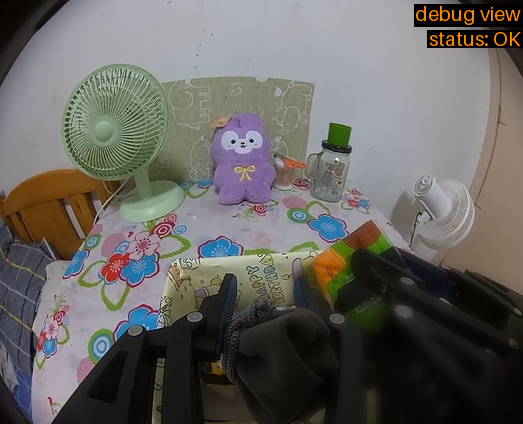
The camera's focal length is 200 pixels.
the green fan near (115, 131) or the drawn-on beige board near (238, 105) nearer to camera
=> The green fan.
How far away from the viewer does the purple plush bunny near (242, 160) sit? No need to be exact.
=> 40 cm.
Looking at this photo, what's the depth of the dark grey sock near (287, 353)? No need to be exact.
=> 6 cm.
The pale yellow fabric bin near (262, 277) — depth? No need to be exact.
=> 19 cm.
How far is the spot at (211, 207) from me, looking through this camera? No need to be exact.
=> 43 cm.
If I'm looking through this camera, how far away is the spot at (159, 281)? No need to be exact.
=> 26 cm.
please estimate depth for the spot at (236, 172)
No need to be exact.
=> 40 cm.
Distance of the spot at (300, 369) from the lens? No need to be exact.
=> 6 cm.
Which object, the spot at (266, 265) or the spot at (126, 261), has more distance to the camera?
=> The spot at (126, 261).
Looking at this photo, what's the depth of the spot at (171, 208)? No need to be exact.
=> 41 cm.
